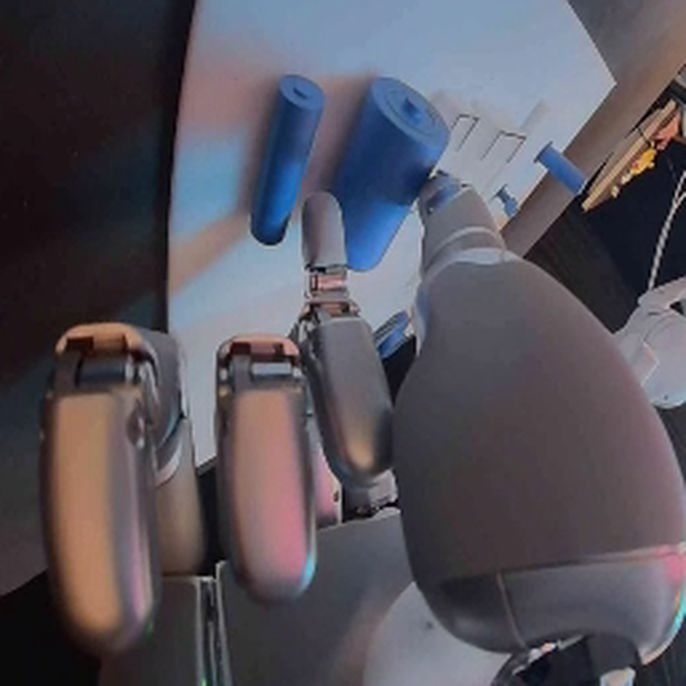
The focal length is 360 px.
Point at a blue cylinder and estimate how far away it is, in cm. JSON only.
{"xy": [300, 105], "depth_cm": 8.9}
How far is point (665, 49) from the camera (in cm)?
34.1
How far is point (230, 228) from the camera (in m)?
0.124
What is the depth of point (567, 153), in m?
0.372
